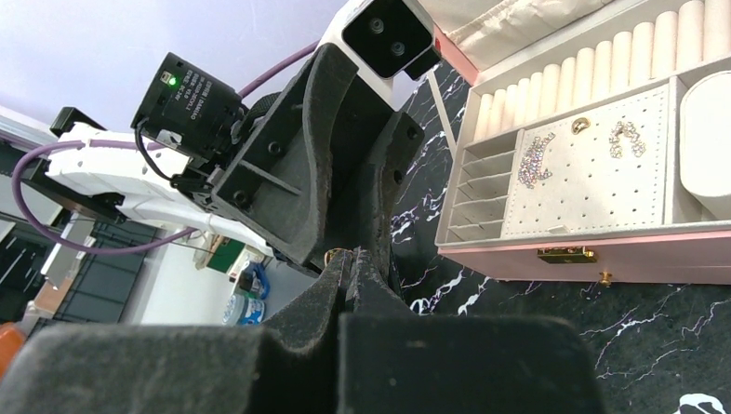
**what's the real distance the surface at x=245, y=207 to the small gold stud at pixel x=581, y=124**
I get 23.0 cm.

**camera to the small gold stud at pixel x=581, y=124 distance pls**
The small gold stud at pixel x=581, y=124 sits about 27.5 cm away.

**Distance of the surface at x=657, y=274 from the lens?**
Around 24.9 cm.

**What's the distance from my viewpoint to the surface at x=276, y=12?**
Roughly 64.2 cm.

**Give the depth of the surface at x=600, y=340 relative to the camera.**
Close to 28.1 cm.

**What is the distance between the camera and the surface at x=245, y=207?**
The surface at x=245, y=207 sits about 19.5 cm away.

